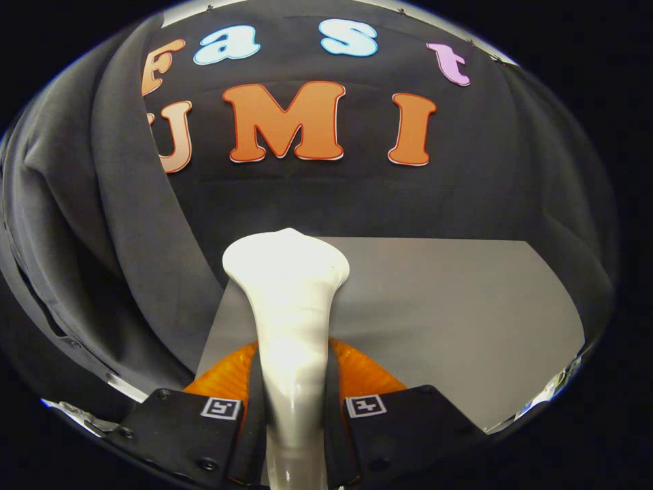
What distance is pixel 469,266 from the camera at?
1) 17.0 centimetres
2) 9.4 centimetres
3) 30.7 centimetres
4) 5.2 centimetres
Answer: 3
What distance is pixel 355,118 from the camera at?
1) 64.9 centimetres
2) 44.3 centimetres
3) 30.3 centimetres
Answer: 1
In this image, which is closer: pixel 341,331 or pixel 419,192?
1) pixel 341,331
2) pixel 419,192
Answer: 1
